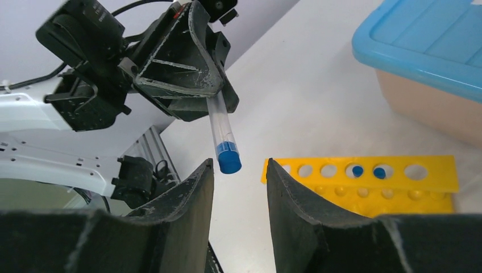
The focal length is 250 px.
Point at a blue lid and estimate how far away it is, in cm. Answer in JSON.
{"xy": [228, 157], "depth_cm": 13.7}
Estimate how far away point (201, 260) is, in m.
0.100
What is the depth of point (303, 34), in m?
0.644
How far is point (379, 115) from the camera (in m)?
0.419
